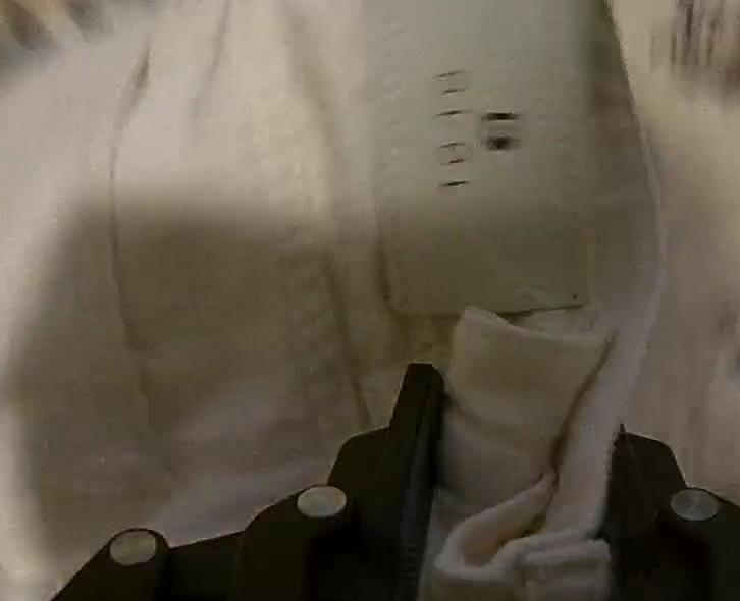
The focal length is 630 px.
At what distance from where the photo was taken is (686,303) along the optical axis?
37.4 cm

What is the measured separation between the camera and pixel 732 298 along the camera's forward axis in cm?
39.9

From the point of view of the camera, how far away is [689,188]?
16.69 inches

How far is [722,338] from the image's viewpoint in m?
0.379

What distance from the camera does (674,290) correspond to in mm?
372

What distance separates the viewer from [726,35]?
55.3cm
